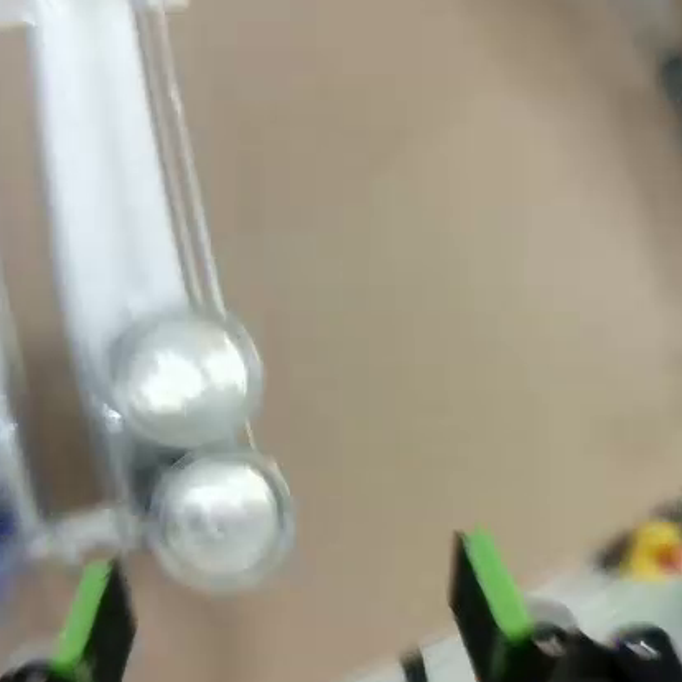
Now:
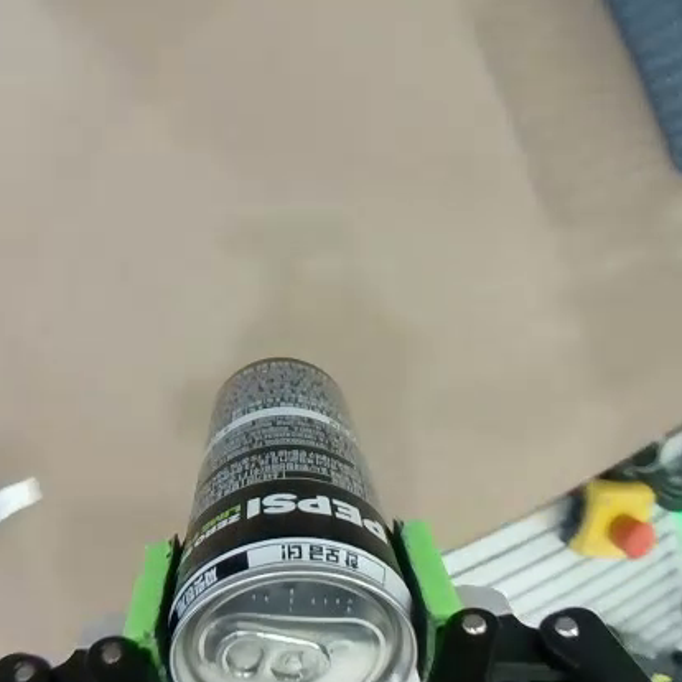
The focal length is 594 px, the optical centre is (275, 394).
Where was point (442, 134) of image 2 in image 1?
[606, 219]
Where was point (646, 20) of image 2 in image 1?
out of view
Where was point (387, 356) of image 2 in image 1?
[573, 384]
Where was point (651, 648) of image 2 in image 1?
hidden
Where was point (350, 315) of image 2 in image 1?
[553, 346]
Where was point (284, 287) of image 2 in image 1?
[514, 313]
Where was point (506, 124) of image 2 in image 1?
[638, 222]
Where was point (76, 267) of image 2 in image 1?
[356, 253]
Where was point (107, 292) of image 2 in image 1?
[383, 284]
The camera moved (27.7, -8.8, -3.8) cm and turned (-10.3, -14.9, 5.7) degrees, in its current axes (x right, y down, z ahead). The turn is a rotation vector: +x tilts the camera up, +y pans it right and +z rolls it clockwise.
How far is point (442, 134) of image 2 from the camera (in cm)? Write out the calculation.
Same point in image 1: (606, 219)
Lens distortion: too large to triangulate
Depth by eye ≈ 38.8 cm
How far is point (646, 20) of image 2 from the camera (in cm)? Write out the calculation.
Same point in image 1: out of view, so can't triangulate
Depth by eye ≈ 34.2 cm
